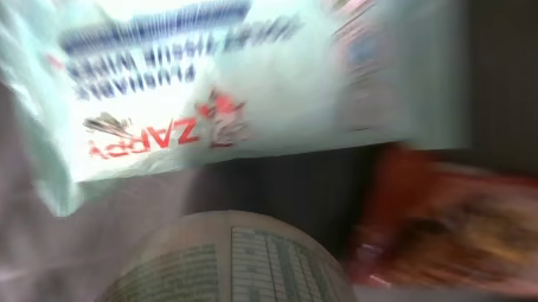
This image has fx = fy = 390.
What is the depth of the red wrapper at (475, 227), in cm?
13.8
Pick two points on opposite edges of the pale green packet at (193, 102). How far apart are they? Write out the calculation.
Actual size ≈ 14.1 cm
Edges: (17, 102), (460, 102)
Size in the image = 460 − 17 = 443 px
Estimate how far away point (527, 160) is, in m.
0.133
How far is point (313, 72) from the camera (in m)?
0.104
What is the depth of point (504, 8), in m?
0.118
